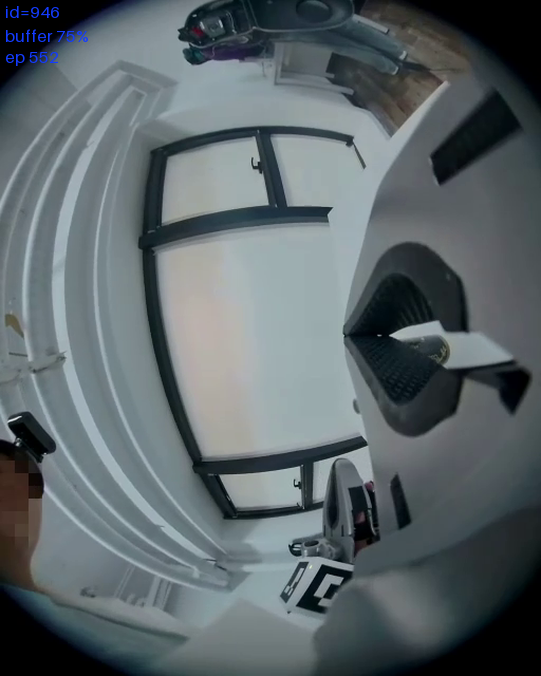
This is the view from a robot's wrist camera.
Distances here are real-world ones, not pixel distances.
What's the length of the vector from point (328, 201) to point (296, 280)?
661 millimetres
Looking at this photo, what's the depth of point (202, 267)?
921 millimetres
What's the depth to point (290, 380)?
1056 millimetres
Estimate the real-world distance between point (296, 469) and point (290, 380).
958 millimetres
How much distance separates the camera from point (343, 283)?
621 millimetres
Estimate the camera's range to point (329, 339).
1019 millimetres
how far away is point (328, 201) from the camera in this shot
879 millimetres
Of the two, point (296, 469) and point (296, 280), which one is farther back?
point (296, 469)
